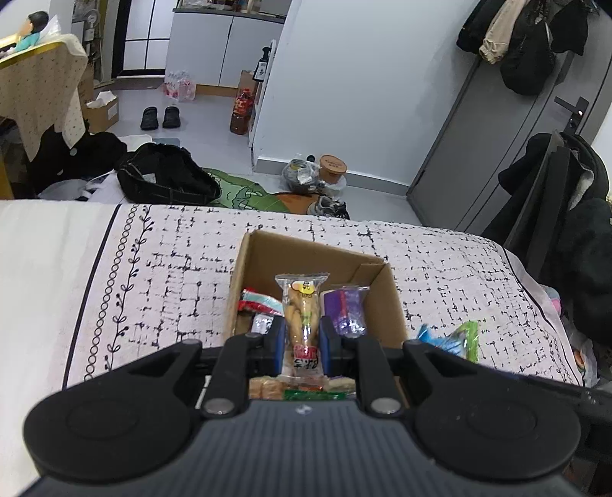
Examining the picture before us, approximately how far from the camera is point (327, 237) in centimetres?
44.3

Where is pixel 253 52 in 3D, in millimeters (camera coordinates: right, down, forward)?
(-391, -1633, 1840)

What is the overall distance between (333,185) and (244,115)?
0.718 m

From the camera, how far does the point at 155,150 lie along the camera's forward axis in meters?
0.900

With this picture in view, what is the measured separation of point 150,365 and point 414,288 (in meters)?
0.409

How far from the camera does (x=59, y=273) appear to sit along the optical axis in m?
0.269

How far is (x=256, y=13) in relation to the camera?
63.46 inches

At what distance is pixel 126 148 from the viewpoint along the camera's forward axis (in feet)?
3.902

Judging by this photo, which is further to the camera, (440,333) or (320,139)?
(320,139)

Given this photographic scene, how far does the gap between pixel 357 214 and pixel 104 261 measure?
123.1 centimetres

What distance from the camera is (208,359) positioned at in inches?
3.55

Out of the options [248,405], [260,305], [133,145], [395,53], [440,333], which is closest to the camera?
[248,405]

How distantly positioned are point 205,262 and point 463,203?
1288 mm

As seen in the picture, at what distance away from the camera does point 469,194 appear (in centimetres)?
118.8

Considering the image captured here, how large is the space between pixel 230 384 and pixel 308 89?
1.348 m

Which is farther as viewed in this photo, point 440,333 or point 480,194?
point 480,194

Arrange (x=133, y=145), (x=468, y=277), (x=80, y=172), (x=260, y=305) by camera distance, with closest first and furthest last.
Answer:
(x=260, y=305) → (x=468, y=277) → (x=80, y=172) → (x=133, y=145)

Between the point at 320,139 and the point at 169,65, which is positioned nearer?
the point at 320,139

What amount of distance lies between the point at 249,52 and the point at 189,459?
2488mm

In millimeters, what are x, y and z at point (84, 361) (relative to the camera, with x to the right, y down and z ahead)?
(-228, 112, 218)

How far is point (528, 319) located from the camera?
425mm

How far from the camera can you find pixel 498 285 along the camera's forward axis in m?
0.476

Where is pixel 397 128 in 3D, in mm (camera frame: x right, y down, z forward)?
(502, -666, 1334)
